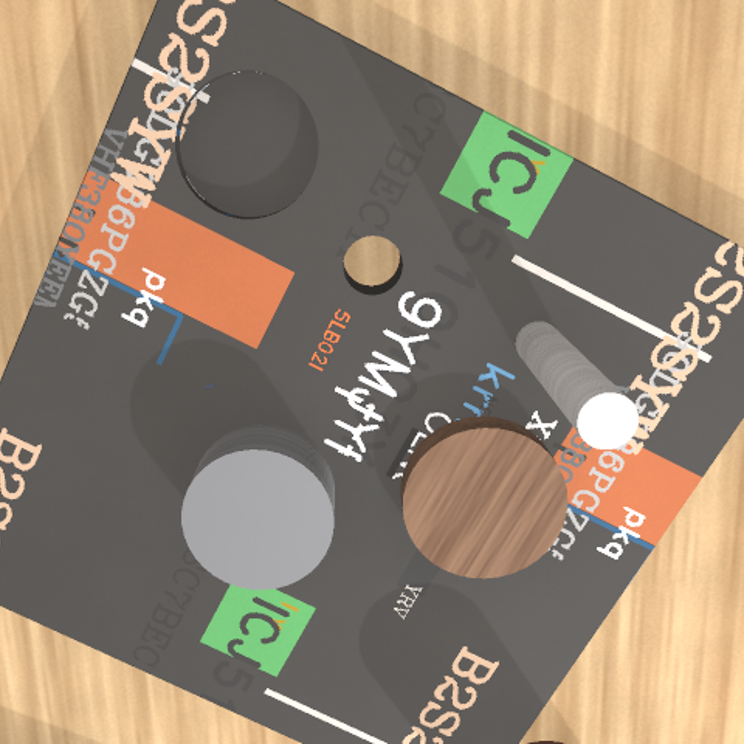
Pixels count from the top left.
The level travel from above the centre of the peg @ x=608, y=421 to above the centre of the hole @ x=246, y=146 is 8.9 cm.
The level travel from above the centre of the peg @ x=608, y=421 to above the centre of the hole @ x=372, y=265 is 4.7 cm.
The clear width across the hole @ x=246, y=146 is 3.5 cm.
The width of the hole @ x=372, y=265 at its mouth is 1.5 cm.
